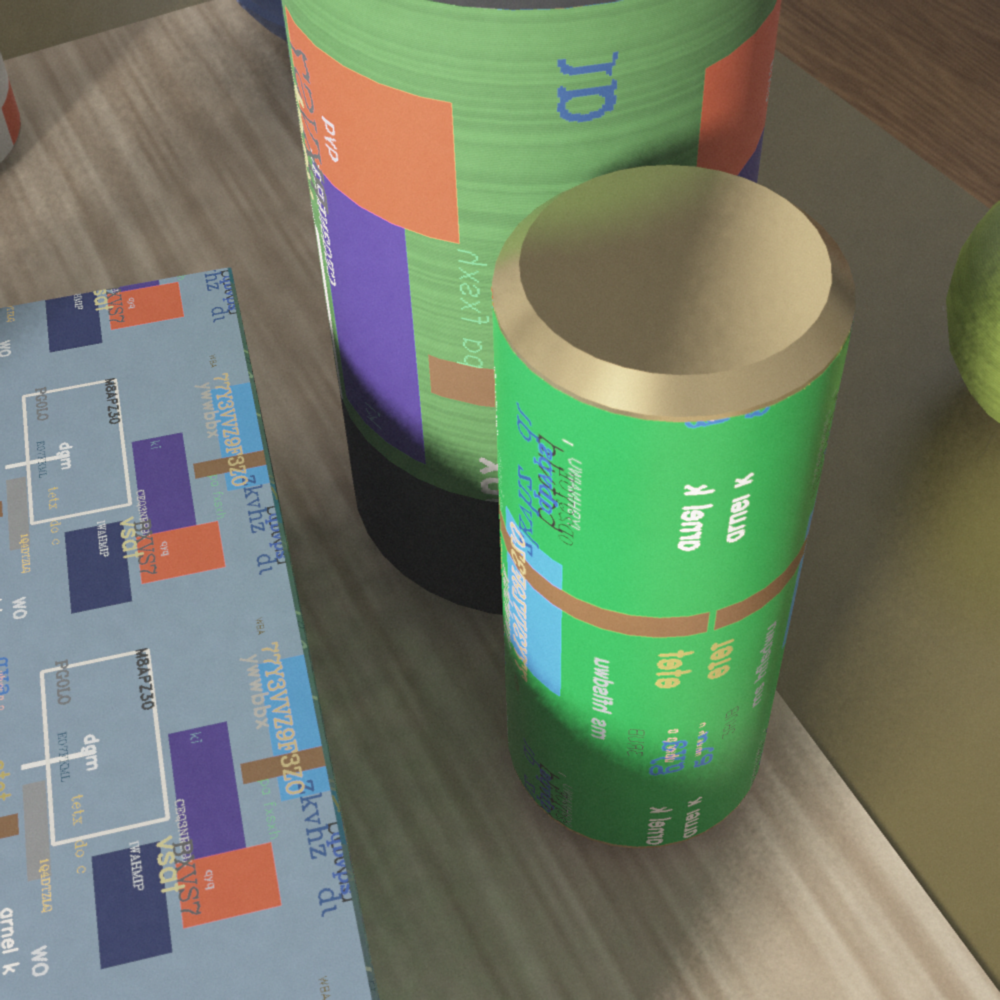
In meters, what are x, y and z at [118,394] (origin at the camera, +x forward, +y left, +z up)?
(0.295, 0.073, 0.020)

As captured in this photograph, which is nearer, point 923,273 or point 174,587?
point 174,587

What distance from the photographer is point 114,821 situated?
23.7 cm

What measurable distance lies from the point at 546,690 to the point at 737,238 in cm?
9.2

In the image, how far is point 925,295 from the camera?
1.357 ft

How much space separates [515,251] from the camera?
228mm

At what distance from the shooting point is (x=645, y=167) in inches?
9.38

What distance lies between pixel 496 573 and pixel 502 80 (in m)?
0.127

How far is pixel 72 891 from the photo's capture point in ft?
0.755

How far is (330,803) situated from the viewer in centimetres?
23.9

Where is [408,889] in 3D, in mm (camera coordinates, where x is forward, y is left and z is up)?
(307, 18, -77)

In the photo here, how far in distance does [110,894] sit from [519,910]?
99 mm

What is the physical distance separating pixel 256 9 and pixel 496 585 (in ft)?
0.688

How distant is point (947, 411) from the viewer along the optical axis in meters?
0.387

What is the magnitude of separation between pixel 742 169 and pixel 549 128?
0.158ft

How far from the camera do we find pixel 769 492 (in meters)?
0.229

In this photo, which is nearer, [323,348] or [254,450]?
[254,450]

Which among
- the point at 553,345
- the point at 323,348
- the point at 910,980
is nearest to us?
the point at 553,345

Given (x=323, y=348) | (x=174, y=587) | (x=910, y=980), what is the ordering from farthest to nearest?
(x=323, y=348) → (x=910, y=980) → (x=174, y=587)

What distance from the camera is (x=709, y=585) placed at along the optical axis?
24.1cm

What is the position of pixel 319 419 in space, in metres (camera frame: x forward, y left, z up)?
(0.389, 0.045, 0.020)

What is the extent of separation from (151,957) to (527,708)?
91 millimetres
